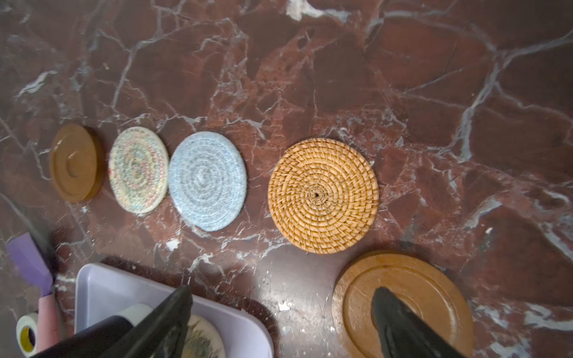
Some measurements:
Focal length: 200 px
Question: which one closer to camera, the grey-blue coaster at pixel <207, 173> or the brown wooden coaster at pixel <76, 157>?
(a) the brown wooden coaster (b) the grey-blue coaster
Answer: b

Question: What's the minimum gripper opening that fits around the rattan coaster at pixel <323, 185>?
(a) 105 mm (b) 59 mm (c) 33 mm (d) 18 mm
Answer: a

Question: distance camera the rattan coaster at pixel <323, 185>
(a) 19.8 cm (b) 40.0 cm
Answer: a

